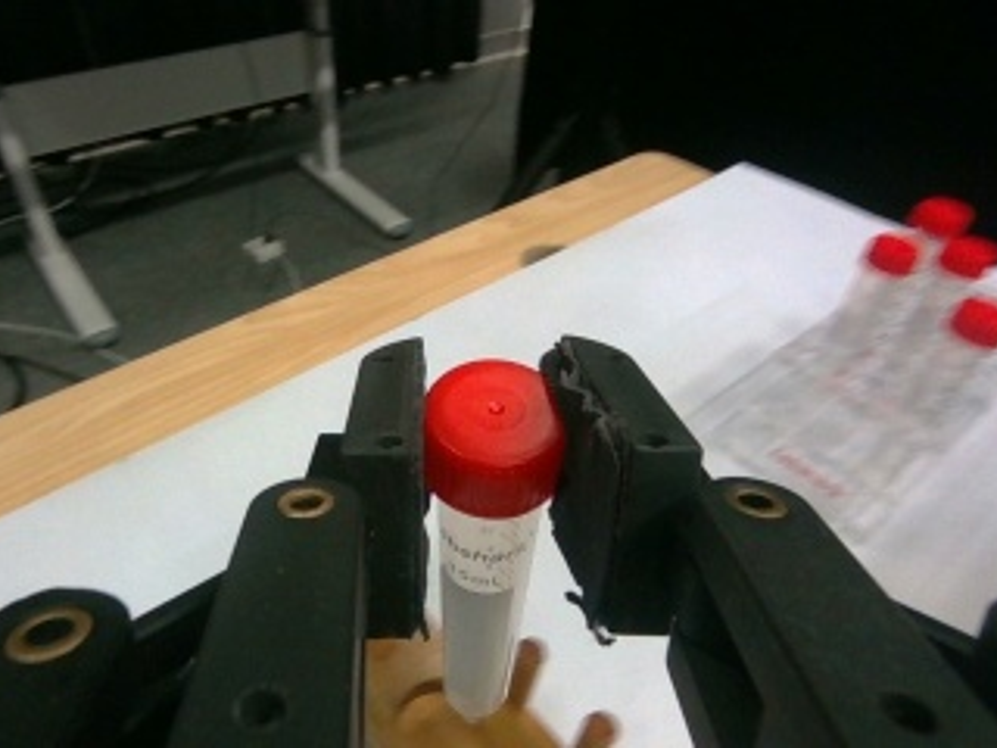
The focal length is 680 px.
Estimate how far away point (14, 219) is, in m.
1.709
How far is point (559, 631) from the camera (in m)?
0.293
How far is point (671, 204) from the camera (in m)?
0.582
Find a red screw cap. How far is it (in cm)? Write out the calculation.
Location: (982, 319)
Endpoints: (973, 344), (995, 299)
Size in the image = sqrt((995 - 973)^2 + (344 - 299)^2) = 50 px
Actual size: about 1.9 cm
Distance = focal length * actual size / size in the image = 680 * 1.9 / 50 = 25.8 cm
